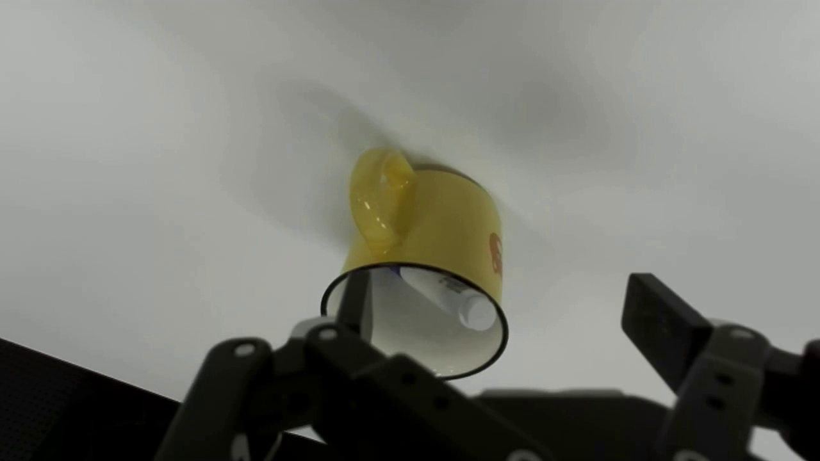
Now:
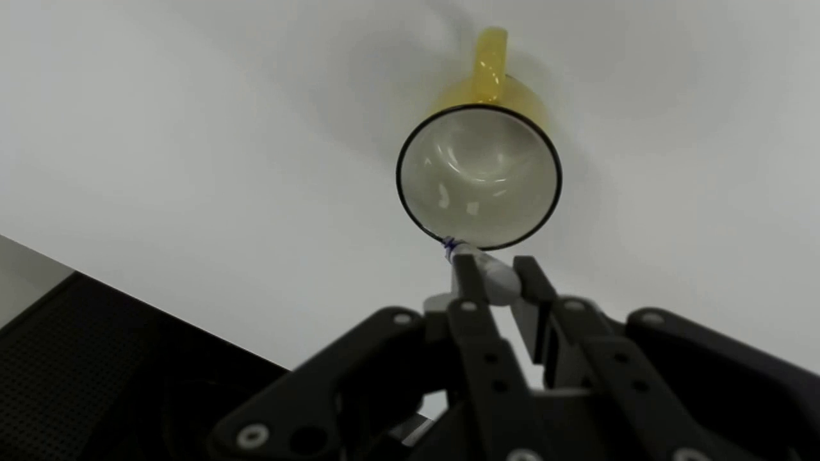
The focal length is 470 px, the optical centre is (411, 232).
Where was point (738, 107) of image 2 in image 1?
[601, 246]
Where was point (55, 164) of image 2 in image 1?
out of view
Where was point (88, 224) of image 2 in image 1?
out of view
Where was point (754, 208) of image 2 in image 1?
hidden
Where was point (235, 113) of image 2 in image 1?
[97, 216]
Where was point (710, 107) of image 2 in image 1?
[574, 244]
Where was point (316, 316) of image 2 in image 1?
hidden
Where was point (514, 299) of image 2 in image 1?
on the gripper
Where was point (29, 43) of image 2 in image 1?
out of view
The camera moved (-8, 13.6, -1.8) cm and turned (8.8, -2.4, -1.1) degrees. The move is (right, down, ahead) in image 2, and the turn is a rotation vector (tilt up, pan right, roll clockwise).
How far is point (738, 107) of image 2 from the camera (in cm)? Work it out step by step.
In image 1: (601, 246)
Lens distortion: small
Corrected for the turn = (601, 246) rotated by (-8.8, 2.4, 1.1) degrees = (627, 324)
Shift in y = 324 - 107 = 217 px
Pixels from centre = 324 - 232 = 92 px
Depth = (focal length · move down - pixels from centre · move ahead) / shift = (470 · 13.6 - 92 · (-1.8)) / 217 = (6392 - (-165.6)) / 217 = 6557.6 / 217 = 30.2 cm
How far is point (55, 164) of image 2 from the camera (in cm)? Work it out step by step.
In image 1: out of view, so can't triangulate
Depth ≈ 45.2 cm
